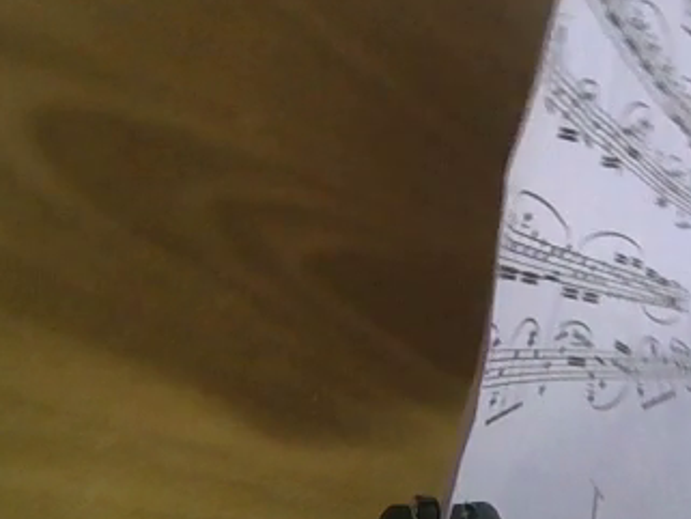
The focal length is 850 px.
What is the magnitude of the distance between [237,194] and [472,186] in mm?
70

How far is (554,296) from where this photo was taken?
0.149 meters

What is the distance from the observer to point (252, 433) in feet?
0.509

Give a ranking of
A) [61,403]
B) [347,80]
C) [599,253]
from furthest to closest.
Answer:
[347,80] → [599,253] → [61,403]

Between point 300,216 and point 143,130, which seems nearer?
point 143,130

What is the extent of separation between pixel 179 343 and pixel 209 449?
0.019 metres

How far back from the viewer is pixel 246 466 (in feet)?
0.505

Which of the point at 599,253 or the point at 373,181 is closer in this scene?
the point at 599,253

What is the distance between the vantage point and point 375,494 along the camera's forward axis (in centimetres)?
17.4

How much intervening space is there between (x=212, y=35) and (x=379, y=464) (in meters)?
0.091

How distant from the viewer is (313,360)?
16.6 centimetres

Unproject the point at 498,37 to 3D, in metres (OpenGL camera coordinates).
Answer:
(0.041, 0.059, -0.220)

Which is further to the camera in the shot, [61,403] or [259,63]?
[259,63]

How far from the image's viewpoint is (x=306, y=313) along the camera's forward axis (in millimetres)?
167

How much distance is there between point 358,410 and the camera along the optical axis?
17.3 centimetres

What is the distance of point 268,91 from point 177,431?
0.216 feet

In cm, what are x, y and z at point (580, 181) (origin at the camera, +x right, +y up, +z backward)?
(4.4, 1.5, -15.5)

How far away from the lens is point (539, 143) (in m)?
0.149

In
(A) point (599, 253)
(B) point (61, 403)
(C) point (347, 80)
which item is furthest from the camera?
(C) point (347, 80)

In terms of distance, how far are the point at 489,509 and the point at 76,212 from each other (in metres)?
0.082

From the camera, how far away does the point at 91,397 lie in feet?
0.445

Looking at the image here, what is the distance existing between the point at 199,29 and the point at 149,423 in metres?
0.070

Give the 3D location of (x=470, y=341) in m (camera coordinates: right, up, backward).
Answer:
(0.030, -0.019, -0.200)
